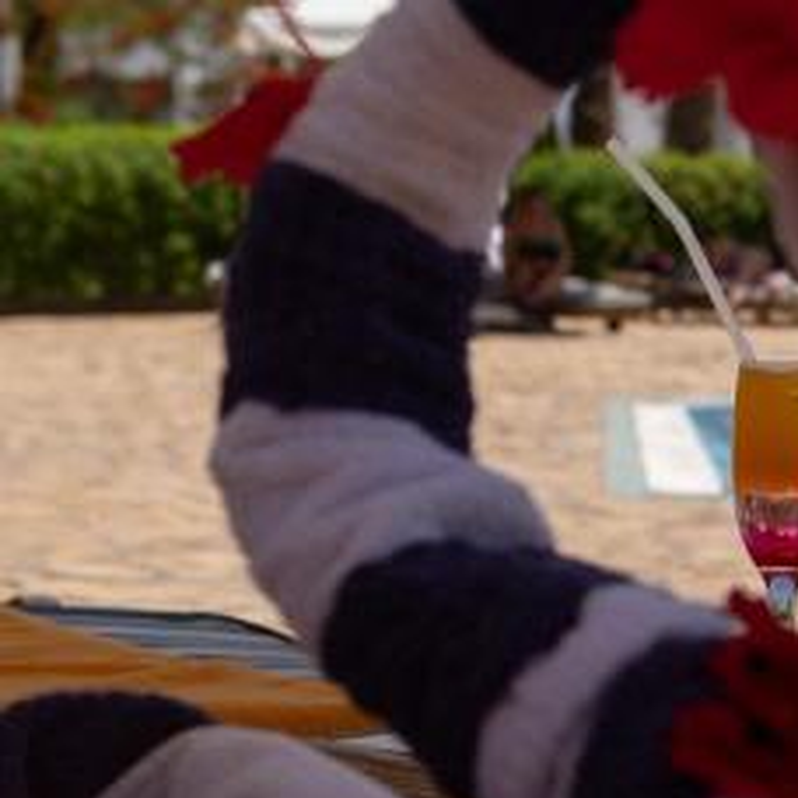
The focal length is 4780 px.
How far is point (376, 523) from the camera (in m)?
1.836
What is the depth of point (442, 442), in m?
1.874
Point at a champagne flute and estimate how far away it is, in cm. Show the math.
Position in the image: (785, 470)
Edge pixels: (785, 362), (785, 624)
Apparent size = 624 − 362 = 262 px
Physical size ≈ 15.2 cm
Distance from the camera = focal length × physical size / apparent size = 4780 × 15.2 / 262 = 277.3 cm
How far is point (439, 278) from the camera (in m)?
1.875
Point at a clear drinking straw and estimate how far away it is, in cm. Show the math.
Position in the image: (687, 246)
Edge pixels: (617, 138), (757, 362)
Apparent size = √((757 − 617)² + (362 − 138)²) = 264 px
Physical size ≈ 14.8 cm
Distance from the camera = focal length × physical size / apparent size = 4780 × 14.8 / 264 = 268.0 cm
